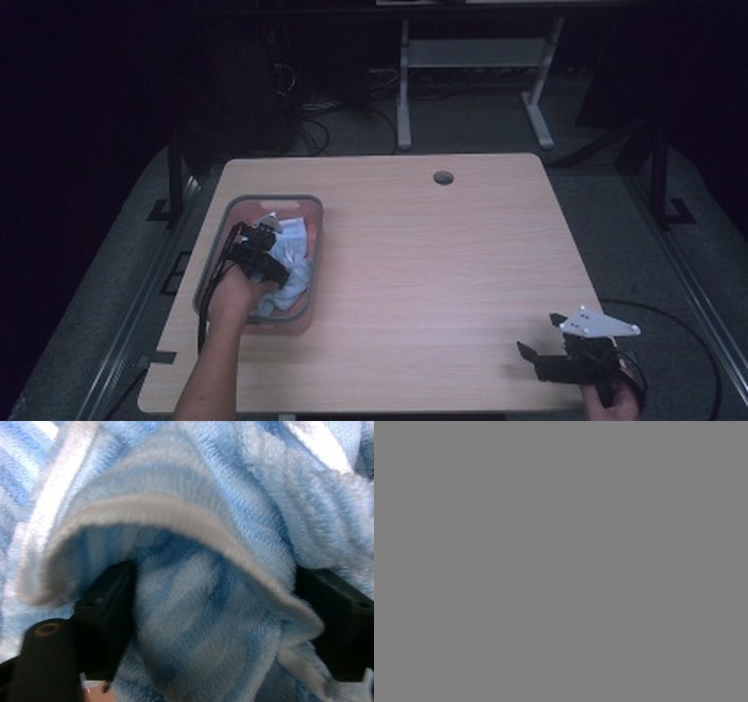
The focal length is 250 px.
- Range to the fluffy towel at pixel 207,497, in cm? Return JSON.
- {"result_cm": 7.8}
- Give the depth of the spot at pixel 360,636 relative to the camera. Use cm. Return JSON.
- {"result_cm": 6.9}
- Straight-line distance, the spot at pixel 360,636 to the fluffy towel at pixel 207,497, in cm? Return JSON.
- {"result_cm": 5.9}
